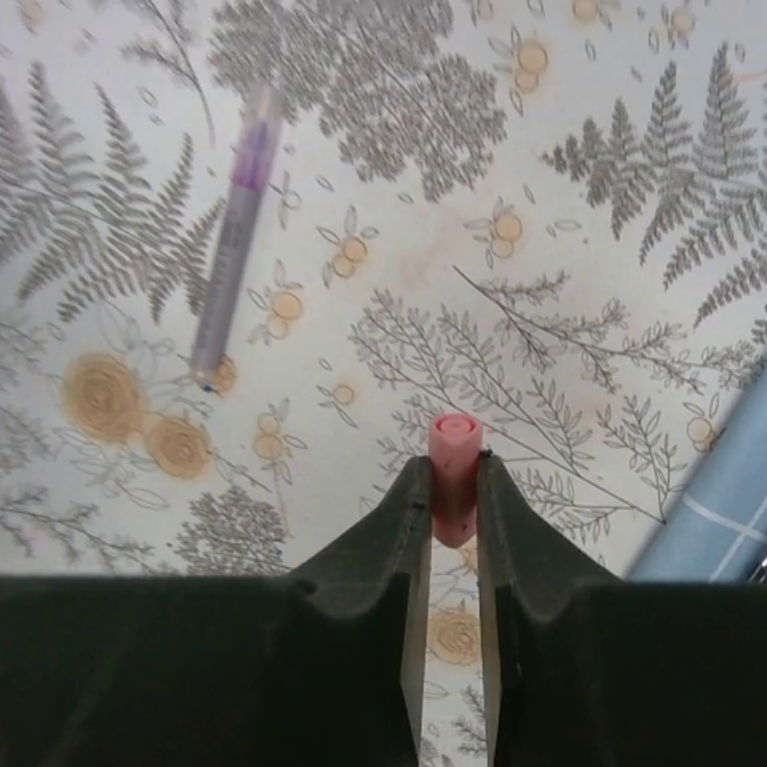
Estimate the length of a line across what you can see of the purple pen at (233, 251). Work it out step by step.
Real span ≈ 12.4 cm
Edges: (204, 386), (270, 87)
Span in pixels = sqrt((270 - 204)^2 + (386 - 87)^2) = 306 px
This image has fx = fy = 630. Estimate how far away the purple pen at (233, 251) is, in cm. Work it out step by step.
Distance = focal length * real span / span in pixels = 630 * 12.4 / 306 = 25.5 cm
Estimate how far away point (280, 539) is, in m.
0.275
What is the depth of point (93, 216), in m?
0.262
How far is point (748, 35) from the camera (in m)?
0.212
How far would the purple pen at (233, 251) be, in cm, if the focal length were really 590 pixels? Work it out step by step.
Distance = focal length * real span / span in pixels = 590 * 12.4 / 306 = 23.9 cm
